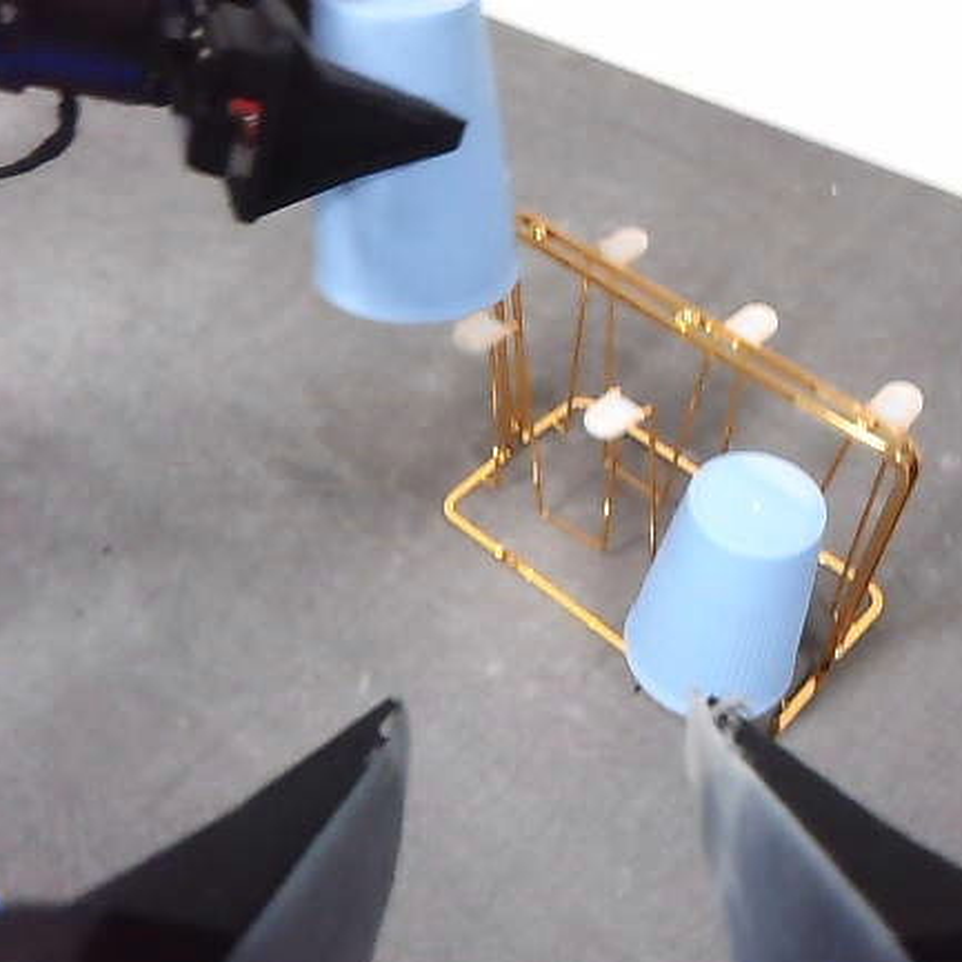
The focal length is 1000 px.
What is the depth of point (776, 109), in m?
0.841
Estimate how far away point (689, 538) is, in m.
0.406
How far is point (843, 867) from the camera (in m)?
0.088
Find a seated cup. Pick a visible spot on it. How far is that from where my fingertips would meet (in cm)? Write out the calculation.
Where the fingertips would meet: pixel (576, 770), depth ≈ 12.3 cm
Seated cup: pixel (729, 589), depth ≈ 40.3 cm
Ahead = object depth - fingertip depth = 40.3 - 12.3 = 28.0 cm
Right of the fingertips ≈ 6.4 cm
Down from the fingertips ≈ -0.5 cm
Total distance = sqrt(ahead^2 + right^2 + down^2) = sqrt(28.0^2 + 6.4^2 + (-0.5)^2) = 28.7 cm
